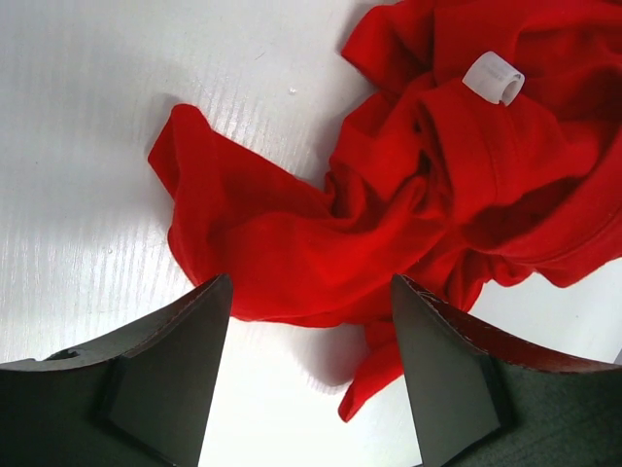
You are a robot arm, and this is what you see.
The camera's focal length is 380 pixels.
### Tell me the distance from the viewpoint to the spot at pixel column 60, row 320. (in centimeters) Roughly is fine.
17 cm

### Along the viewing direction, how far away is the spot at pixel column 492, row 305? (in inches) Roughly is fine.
14 in

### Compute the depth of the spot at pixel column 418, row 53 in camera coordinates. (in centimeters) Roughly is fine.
19 cm

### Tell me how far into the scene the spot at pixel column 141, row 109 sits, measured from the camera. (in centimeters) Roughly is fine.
16 cm

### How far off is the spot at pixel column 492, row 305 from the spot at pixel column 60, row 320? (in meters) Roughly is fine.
0.34 m

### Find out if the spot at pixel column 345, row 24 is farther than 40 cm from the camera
No

